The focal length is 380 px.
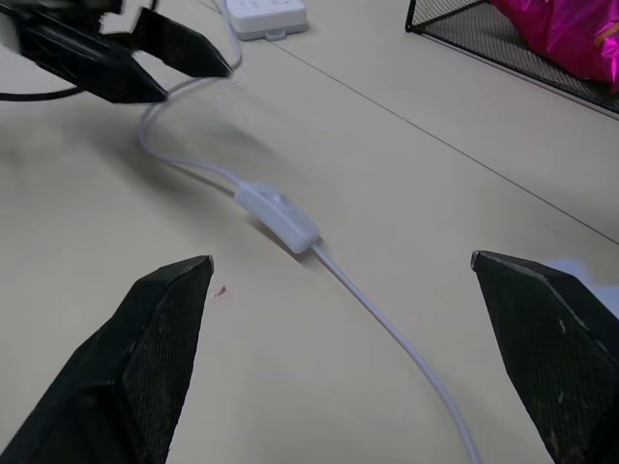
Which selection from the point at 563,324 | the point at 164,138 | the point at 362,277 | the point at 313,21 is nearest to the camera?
the point at 563,324

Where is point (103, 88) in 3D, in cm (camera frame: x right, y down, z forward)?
(-11.1, -7.9, 20.9)

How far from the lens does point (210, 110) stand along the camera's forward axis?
0.339 meters

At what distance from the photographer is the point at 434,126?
345mm

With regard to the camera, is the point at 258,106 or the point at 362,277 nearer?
the point at 362,277

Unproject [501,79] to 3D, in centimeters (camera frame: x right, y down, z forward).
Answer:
(21.0, -16.2, 40.3)

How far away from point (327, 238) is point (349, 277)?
3.3cm

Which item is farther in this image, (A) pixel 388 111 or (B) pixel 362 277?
(A) pixel 388 111

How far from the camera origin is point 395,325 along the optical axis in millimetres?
211

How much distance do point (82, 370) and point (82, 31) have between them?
215mm

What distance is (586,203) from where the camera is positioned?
290 mm

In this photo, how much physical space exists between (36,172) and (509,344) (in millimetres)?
323

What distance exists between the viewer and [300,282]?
23.0 cm

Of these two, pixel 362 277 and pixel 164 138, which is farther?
pixel 164 138

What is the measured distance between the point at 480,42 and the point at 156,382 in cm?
50.8

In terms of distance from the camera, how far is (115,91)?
20.7cm

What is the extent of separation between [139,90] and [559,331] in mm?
213

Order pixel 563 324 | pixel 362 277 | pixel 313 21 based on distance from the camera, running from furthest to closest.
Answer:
pixel 313 21
pixel 362 277
pixel 563 324

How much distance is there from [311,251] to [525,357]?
0.564 feet

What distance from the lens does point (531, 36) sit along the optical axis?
413mm

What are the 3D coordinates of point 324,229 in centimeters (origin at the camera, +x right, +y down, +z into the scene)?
(1.3, -0.1, 25.7)

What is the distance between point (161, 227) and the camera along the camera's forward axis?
25.2cm

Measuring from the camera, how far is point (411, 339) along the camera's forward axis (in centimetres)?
20.5
